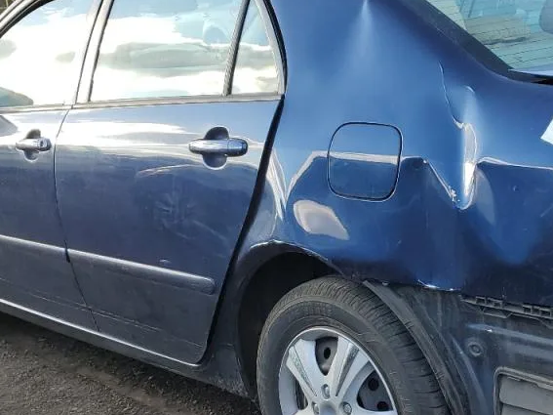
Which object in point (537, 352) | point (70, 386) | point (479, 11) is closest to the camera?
point (537, 352)

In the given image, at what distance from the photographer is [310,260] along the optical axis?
289 centimetres

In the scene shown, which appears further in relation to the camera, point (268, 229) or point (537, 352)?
point (268, 229)

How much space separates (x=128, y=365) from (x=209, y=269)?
1491 millimetres

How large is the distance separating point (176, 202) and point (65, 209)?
0.69 meters

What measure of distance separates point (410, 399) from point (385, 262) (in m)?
0.36

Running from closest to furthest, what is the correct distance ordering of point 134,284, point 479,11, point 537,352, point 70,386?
point 537,352
point 479,11
point 134,284
point 70,386

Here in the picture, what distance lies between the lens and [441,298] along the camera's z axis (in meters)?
2.49

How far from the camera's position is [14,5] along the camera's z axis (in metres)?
4.22

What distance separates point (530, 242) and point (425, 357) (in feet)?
1.58

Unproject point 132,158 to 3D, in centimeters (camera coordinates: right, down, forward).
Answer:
(-46, -15, 335)

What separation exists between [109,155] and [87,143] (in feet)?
0.53

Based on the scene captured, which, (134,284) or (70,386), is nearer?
(134,284)

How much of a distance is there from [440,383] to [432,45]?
2.77 feet

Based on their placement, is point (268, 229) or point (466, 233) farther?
point (268, 229)

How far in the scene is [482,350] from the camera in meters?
2.42

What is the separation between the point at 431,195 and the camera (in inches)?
95.0

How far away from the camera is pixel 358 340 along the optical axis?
105 inches

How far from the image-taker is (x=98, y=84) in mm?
3662

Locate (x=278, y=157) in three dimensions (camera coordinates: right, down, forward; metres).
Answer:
(0.01, -0.14, 2.83)

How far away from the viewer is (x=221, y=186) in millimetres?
3010

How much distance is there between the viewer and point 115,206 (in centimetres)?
345

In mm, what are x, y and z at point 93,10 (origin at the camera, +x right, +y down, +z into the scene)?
(-647, -700, 3764)
